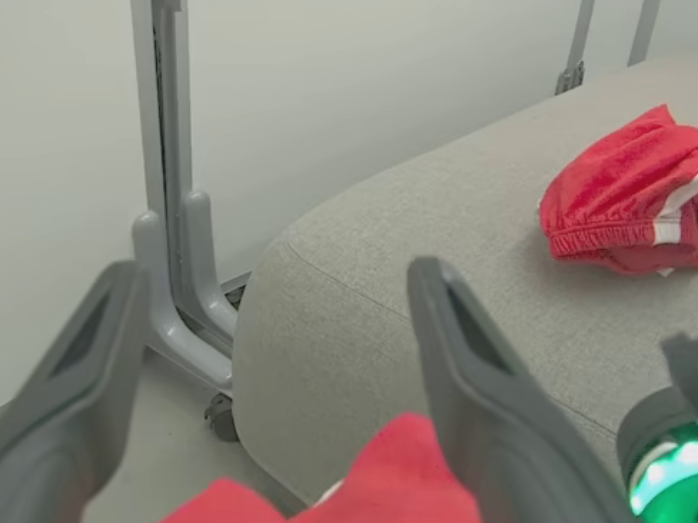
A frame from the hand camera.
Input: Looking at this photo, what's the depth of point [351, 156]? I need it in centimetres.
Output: 109.9cm
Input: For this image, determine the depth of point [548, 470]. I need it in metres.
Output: 0.069m
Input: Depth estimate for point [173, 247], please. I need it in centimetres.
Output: 88.7cm
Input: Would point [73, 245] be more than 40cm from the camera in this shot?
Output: yes
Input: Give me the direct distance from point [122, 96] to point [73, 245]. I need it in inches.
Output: 6.8in
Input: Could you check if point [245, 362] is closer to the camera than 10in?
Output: no
